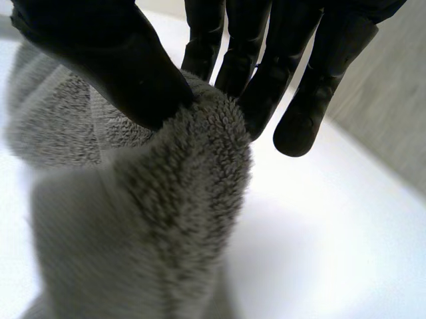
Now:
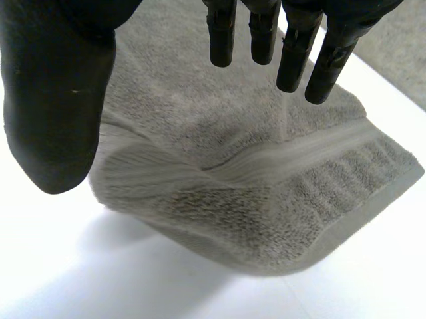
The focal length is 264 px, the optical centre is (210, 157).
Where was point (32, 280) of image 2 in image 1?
out of view
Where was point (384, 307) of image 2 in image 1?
out of view
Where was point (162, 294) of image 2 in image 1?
out of view
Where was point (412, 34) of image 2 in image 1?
[402, 144]
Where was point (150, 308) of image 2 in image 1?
out of view
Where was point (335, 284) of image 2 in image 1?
out of view
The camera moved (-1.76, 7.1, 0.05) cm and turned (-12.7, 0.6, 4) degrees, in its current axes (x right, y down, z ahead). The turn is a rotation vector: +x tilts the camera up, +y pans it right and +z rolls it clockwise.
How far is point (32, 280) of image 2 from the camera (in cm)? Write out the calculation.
Same point in image 1: out of view, so can't triangulate
Depth by eye: about 13.0 cm
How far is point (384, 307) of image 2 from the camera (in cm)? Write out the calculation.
Same point in image 1: out of view, so can't triangulate
Depth by eye: about 19.4 cm
